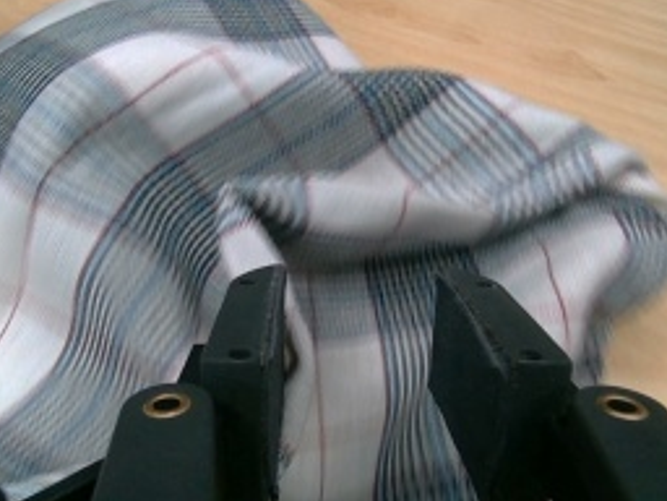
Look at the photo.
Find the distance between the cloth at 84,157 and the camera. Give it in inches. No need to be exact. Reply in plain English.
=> Roughly 7 inches.
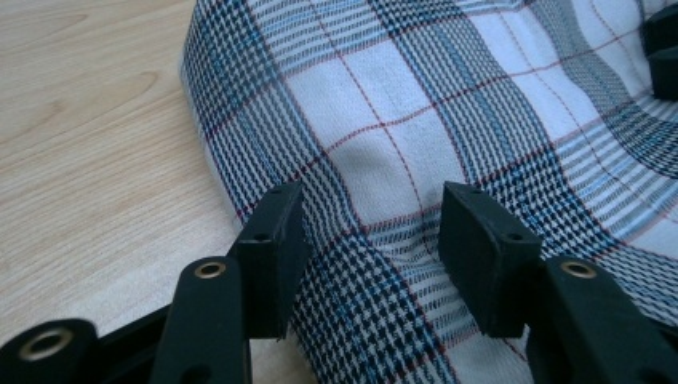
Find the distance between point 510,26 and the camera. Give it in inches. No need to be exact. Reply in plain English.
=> Roughly 6 inches.
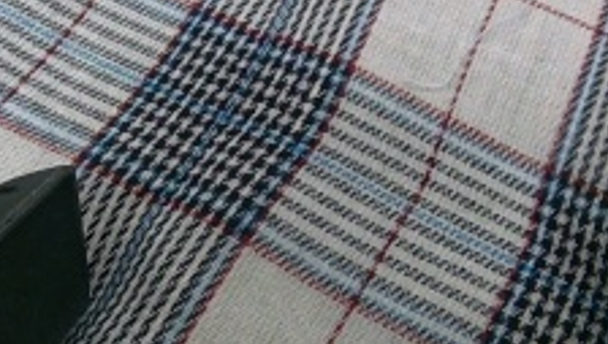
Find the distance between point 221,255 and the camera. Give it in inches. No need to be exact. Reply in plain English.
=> Roughly 5 inches.
